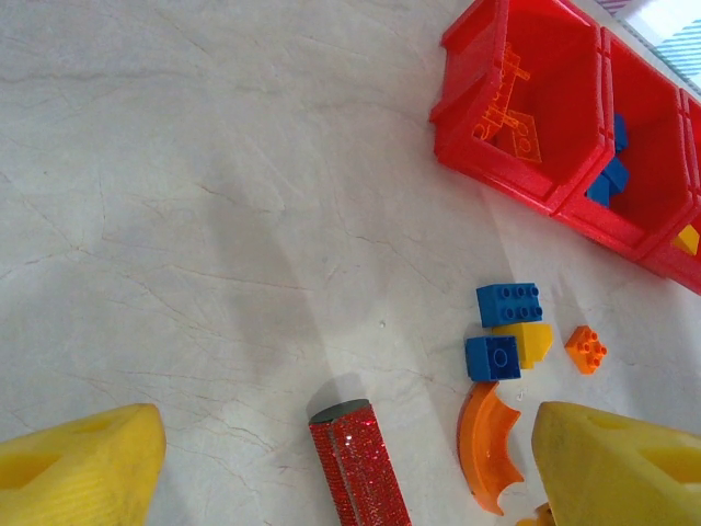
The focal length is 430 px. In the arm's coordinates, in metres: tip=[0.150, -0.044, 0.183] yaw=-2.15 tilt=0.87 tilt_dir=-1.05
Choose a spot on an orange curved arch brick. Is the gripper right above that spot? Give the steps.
Orange curved arch brick: at (485, 422)
Spot straight below the gripper: (201, 409)
Error right in the picture ≈ 0.192 m
Error up in the picture ≈ -0.013 m
Picture right, in the arm's axes = (cos(yaw), sin(yaw)) = (cos(-2.15), sin(-2.15)) = (-0.547, -0.837)
Picture up, in the arm's axes = (-sin(yaw), cos(yaw)) = (0.837, -0.547)
Move = error right × picture right + error up × picture up = 0.192 × (-0.547, -0.837) + (-0.013) × (0.837, -0.547) = (-0.116, -0.154) m
Goal = tip + move = (0.150, -0.044) + (-0.116, -0.154) = (0.034, -0.198) m
Distance to move = √((-0.116)² + (-0.154)²) = 0.193 m
Lined up (within 0.02 m)? 0.193 ≥ 0.02, so no
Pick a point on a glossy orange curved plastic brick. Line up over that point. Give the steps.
Glossy orange curved plastic brick: at (587, 351)
Spot straight below the gripper: (201, 409)
Error right in the picture ≈ 0.318 m
Error up in the picture ≈ 0.041 m
Picture right, in the arm's axes = (cos(yaw), sin(yaw)) = (cos(-2.15), sin(-2.15)) = (-0.547, -0.837)
Picture up, in the arm's axes = (-sin(yaw), cos(yaw)) = (0.837, -0.547)
Move = error right × picture right + error up × picture up = 0.318 × (-0.547, -0.837) + 0.041 × (0.837, -0.547) = (-0.140, -0.289) m
Goal = tip + move = (0.150, -0.044) + (-0.140, -0.289) = (0.010, -0.333) m
Distance to move = √((-0.140)² + (-0.289)²) = 0.321 m
Lined up before moving (within 0.02 m)? 0.321 ≥ 0.02, so no
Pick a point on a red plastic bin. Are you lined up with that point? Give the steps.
Red plastic bin: at (555, 41)
Spot straight below the gripper: (201, 409)
Error right in the picture ≈ 0.275 m
Error up in the picture ≈ 0.317 m
Picture right, in the arm's axes = (cos(yaw), sin(yaw)) = (cos(-2.15), sin(-2.15)) = (-0.547, -0.837)
Picture up, in the arm's axes = (-sin(yaw), cos(yaw)) = (0.837, -0.547)
Move = error right × picture right + error up × picture up = 0.275 × (-0.547, -0.837) + 0.317 × (0.837, -0.547) = (0.115, -0.404) m
Goal = tip + move = (0.150, -0.044) + (0.115, -0.404) = (0.265, -0.448) m
Distance to move = √(0.115² + (-0.404)²) = 0.420 m
Lined up (within 0.02 m)? 0.420 ≥ 0.02, so no
